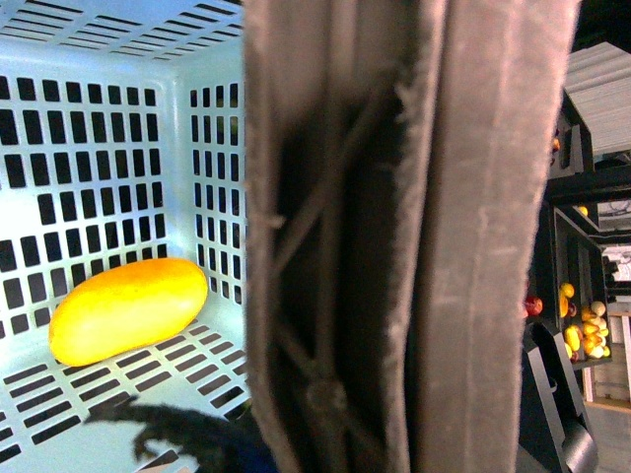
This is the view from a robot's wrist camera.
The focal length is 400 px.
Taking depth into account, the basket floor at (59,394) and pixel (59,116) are 188 mm apart.
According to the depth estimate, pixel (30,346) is 285 mm from the camera.
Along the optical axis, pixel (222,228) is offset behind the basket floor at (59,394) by 66 mm.
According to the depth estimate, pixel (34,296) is 281 mm from the camera.
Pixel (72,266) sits 295 mm from the camera.
